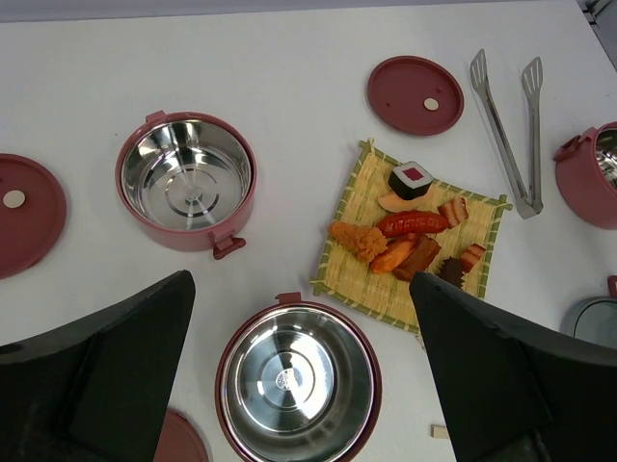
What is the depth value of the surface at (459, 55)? The depth is 24.0 inches.
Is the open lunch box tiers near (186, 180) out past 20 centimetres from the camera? Yes
